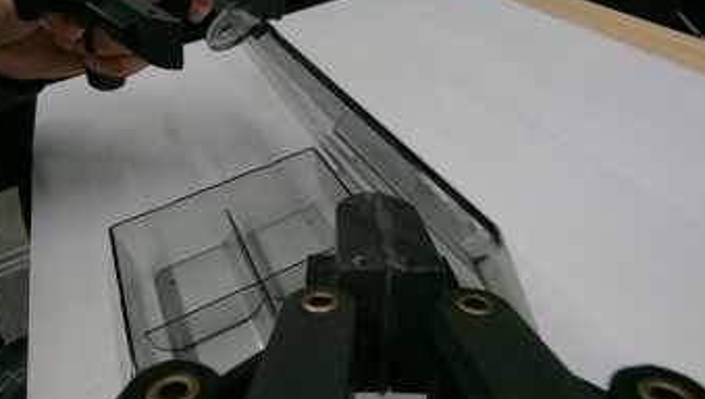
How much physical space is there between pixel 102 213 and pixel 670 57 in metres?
0.49

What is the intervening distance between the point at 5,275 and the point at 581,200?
54.11 inches

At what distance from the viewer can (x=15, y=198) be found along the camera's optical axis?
1365 millimetres

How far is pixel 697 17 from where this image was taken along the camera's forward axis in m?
1.35

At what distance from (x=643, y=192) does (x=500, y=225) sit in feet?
0.29

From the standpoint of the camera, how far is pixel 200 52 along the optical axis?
1.592 feet

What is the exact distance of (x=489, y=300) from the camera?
7.1 cm

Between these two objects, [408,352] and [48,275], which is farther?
[48,275]

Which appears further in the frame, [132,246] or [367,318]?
[132,246]

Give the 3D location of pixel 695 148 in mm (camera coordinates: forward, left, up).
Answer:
(302, -220, 33)

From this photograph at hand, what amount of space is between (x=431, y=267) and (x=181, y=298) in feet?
0.70

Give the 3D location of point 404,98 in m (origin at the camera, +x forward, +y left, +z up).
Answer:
(0.374, -0.042, 0.083)

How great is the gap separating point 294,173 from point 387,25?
278 millimetres

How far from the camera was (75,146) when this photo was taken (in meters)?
0.38

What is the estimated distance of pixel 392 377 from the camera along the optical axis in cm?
7.5

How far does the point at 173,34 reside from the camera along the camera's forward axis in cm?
17.5

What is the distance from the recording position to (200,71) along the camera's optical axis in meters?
0.45

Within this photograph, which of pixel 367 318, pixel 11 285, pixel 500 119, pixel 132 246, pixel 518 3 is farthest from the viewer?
pixel 11 285

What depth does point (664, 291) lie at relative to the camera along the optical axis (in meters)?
0.23

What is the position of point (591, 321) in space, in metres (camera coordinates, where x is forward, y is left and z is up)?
(0.223, -0.114, -0.058)

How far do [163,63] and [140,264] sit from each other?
12.7cm

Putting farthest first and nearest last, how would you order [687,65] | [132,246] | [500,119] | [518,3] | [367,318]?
[518,3] → [687,65] → [500,119] → [132,246] → [367,318]
